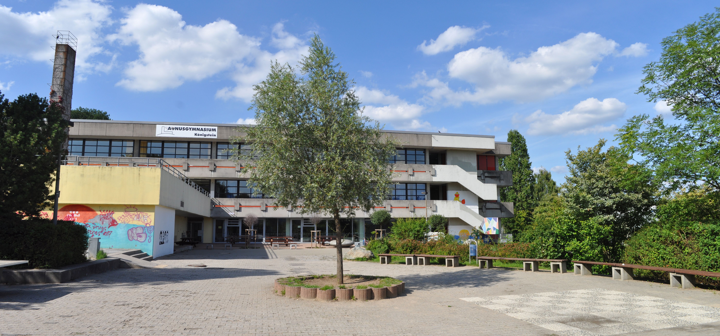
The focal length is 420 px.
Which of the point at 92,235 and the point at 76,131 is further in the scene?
the point at 76,131

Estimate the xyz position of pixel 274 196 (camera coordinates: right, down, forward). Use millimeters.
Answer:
(-2269, 751, 11164)

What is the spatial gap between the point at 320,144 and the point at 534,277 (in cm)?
852

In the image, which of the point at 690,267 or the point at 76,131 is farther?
the point at 76,131

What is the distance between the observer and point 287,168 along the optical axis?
1062 centimetres

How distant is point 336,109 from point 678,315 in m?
8.60

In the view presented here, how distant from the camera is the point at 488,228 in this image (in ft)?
66.0

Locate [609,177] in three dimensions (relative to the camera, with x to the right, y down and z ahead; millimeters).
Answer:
(12845, 465, 21594)

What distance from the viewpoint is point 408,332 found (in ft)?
22.5

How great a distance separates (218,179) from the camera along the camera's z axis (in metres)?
38.5

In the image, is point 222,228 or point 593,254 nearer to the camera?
point 593,254

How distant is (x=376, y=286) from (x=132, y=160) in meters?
26.4

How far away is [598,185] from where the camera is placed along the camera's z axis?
72.0 feet

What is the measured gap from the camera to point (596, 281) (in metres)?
12.6

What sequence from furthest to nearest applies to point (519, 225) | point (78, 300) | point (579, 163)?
point (519, 225), point (579, 163), point (78, 300)

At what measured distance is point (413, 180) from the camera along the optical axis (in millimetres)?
40156

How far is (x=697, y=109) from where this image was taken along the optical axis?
14.1m

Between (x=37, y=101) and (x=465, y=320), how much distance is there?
13946mm

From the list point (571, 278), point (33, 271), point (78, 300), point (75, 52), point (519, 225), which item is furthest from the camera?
point (519, 225)

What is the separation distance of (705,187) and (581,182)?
27.9 ft

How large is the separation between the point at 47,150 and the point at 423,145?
3194 cm

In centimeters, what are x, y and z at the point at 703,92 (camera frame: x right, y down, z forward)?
(1252, -276, 1529)

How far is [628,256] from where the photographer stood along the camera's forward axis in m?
13.6
